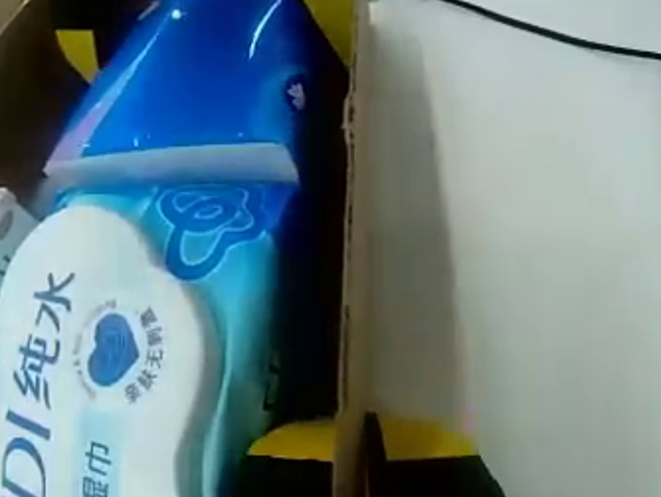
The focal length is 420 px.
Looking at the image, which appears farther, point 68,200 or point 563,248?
point 563,248

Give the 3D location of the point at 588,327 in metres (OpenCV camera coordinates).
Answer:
(0.091, 0.029, 0.127)

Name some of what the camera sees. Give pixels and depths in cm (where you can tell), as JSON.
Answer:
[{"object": "black cable", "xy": [549, 34]}, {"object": "blue pack", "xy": [192, 68], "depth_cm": 12.3}, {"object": "white table", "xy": [588, 345], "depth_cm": 12.4}]

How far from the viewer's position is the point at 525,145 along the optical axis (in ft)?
0.542

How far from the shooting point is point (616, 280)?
0.434ft

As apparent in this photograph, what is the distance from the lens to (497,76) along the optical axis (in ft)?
0.611

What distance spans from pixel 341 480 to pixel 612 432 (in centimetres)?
10.1

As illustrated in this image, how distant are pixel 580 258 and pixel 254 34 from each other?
14.4 cm

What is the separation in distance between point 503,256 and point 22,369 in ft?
0.515

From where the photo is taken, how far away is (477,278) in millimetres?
142

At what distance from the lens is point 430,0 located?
224 millimetres

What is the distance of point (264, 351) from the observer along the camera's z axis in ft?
0.302

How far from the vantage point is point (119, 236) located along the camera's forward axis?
0.094 meters

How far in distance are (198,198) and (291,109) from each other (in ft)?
0.118

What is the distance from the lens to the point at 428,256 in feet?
0.489

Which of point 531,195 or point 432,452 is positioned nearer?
point 432,452

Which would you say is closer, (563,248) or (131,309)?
(131,309)

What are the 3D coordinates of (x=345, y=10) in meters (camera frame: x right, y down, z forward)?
(0.004, -0.080, 0.124)
